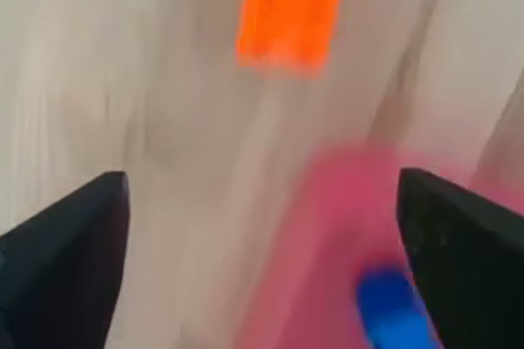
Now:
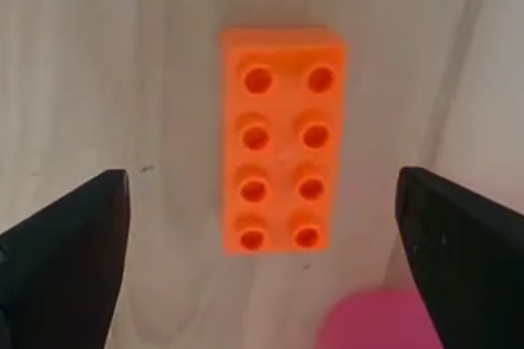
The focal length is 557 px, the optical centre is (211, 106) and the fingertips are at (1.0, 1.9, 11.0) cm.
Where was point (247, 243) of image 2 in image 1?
[257, 50]
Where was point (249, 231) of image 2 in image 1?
[261, 38]
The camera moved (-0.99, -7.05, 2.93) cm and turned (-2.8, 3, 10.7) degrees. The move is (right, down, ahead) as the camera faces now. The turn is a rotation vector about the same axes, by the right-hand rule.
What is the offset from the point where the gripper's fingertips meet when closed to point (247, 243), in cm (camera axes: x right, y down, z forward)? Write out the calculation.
Match in image 1: (257, 50)
Lens distortion: small
Corrected for the turn = (257, 50) rotated by (2.8, -3, -10.7) degrees = (214, 18)
Disparity in y = 18 − 243 = -225 px
Pixels from centre = 18 − 106 = -88 px
Depth = (focal length × move down − pixels from centre × move ahead) ÷ disparity = (557 × (-7.05) − (-88) × 2.93) ÷ (-225) = (-3926.85 − (-257.84)) ÷ (-225) = -3669.01 ÷ (-225) = 16.3 cm
Right of the camera = (x − centre x) × depth ÷ focal length = (247 − 211) × 16.3 ÷ 557 = 1.1 cm
Down from the camera = (y − centre y) × depth ÷ focal length = (243 − 106) × 16.3 ÷ 557 = 4.0 cm
From the fingertips = (right, down, depth) − fingertips = (1.1, 4.0, 16.3) − (1.0, 1.9, 11.0) = (0.1, 2.1, 5.3) cm
Is that point where the fingertips would close? no
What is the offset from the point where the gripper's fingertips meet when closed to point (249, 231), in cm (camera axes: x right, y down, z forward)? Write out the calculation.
Match in image 1: (261, 38)
Lens distortion: small
Corrected for the turn = (261, 38) rotated by (2.8, -3, -10.7) degrees = (216, 5)
Disparity in y = 5 − 231 = -226 px
Pixels from centre = 5 − 106 = -101 px
Depth = (focal length × move down − pixels from centre × move ahead) ÷ disparity = (557 × (-7.05) − (-101) × 2.93) ÷ (-226) = (-3926.85 − (-295.93)) ÷ (-226) = -3630.92 ÷ (-226) = 16.1 cm
Right of the camera = (x − centre x) × depth ÷ focal length = (249 − 211) × 16.1 ÷ 557 = 1.1 cm
Down from the camera = (y − centre y) × depth ÷ focal length = (231 − 106) × 16.1 ÷ 557 = 3.6 cm
From the fingertips = (right, down, depth) − fingertips = (1.1, 3.6, 16.1) − (1.0, 1.9, 11.0) = (0.1, 1.7, 5.1) cm
Is that point where the fingertips would close? no
